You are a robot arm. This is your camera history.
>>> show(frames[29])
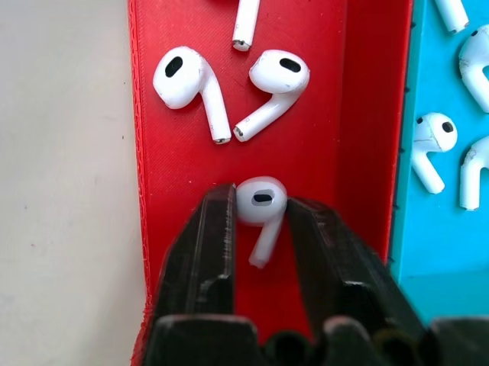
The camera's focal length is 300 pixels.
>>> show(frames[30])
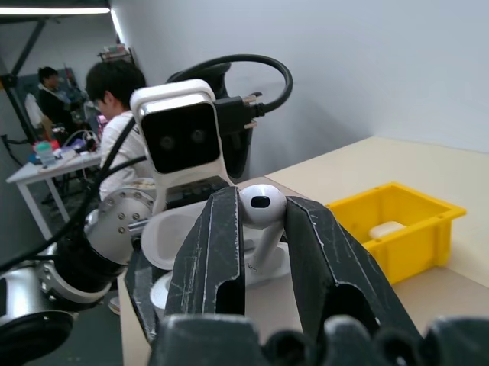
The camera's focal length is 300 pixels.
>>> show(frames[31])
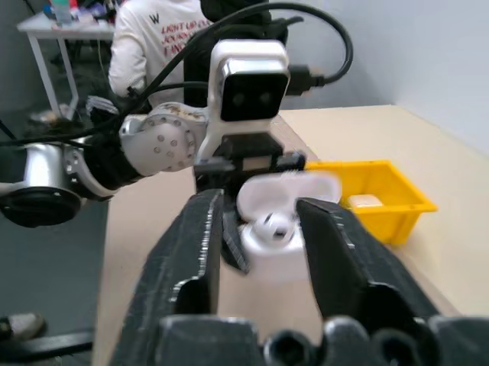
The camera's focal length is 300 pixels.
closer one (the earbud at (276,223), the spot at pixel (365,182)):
The earbud at (276,223).
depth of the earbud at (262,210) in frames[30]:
4 inches.
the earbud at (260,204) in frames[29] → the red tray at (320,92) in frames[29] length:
2 inches.
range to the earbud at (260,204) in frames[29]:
4 inches.
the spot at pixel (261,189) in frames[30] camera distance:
4 inches.
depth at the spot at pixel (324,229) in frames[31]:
3 inches.
